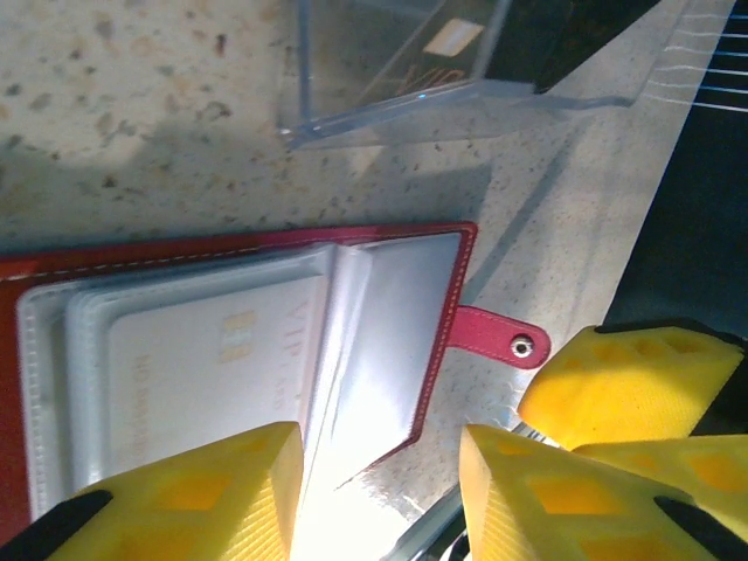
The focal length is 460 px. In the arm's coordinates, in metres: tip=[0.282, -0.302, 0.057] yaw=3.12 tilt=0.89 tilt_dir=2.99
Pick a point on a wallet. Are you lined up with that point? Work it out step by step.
Wallet: at (212, 339)
Going straight down, the gripper lands at: (274, 373)
Error right in the picture ≈ -0.012 m
Error up in the picture ≈ 0.019 m
Picture right, in the arm's axes = (cos(yaw), sin(yaw)) = (cos(3.12), sin(3.12)) = (-1.000, 0.022)
Picture up, in the arm's axes = (-sin(yaw), cos(yaw)) = (-0.022, -1.000)
Move = error right × picture right + error up × picture up = -0.012 × (-1.000, 0.022) + 0.019 × (-0.022, -1.000) = (0.012, -0.019) m
Target = tip + move = (0.282, -0.302) + (0.012, -0.019) = (0.294, -0.321) m
Length of the move = √(0.012² + (-0.019)²) = 0.022 m
Lined up (within 0.02 m)? 0.022 ≥ 0.02, so no
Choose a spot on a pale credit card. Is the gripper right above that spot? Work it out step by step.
Pale credit card: at (206, 371)
Going straight down, the gripper lands at: (274, 373)
Error right in the picture ≈ -0.016 m
Error up in the picture ≈ 0.012 m
Picture right, in the arm's axes = (cos(yaw), sin(yaw)) = (cos(3.12), sin(3.12)) = (-1.000, 0.022)
Picture up, in the arm's axes = (-sin(yaw), cos(yaw)) = (-0.022, -1.000)
Move = error right × picture right + error up × picture up = -0.016 × (-1.000, 0.022) + 0.012 × (-0.022, -1.000) = (0.016, -0.012) m
Target = tip + move = (0.282, -0.302) + (0.016, -0.012) = (0.298, -0.314) m
Length of the move = √(0.016² + (-0.012)²) = 0.02000 m
Lined up (within 0.02 m)? 0.02000 ≥ 0.02, so no
